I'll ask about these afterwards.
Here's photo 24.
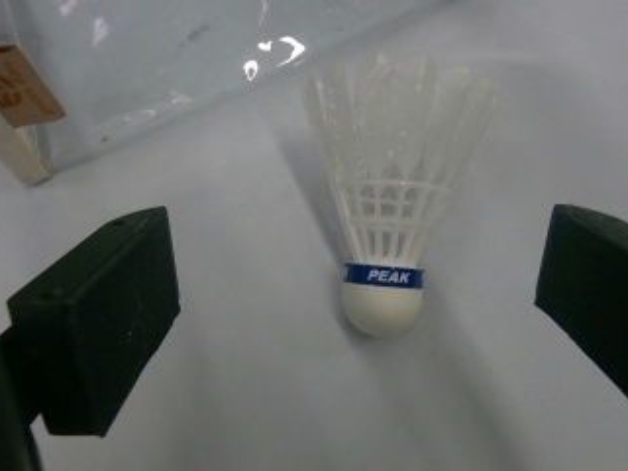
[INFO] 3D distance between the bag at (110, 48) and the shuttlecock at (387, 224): 158 mm
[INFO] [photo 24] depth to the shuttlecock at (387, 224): 126 mm
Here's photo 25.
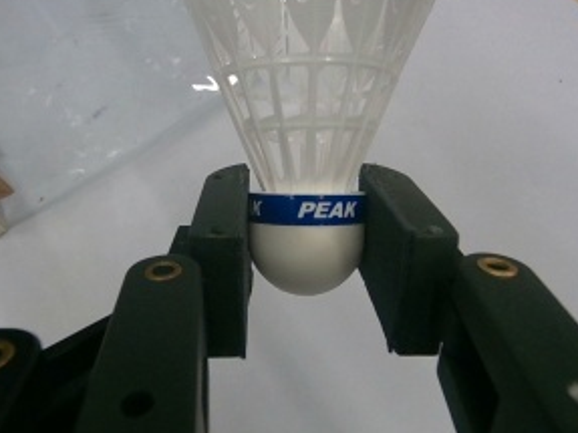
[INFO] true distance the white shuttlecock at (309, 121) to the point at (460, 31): 232 mm
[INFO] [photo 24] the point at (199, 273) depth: 160 mm
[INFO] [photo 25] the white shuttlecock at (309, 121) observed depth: 88 mm
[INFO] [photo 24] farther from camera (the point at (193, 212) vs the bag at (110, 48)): the bag at (110, 48)
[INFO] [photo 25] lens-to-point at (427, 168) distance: 246 mm
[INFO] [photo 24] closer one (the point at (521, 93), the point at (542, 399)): the point at (542, 399)
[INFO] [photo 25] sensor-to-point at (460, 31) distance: 273 mm
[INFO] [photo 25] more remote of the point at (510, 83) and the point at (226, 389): the point at (510, 83)
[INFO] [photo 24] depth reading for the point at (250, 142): 175 mm
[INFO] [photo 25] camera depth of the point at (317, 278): 93 mm
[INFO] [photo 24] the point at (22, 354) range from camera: 65 mm
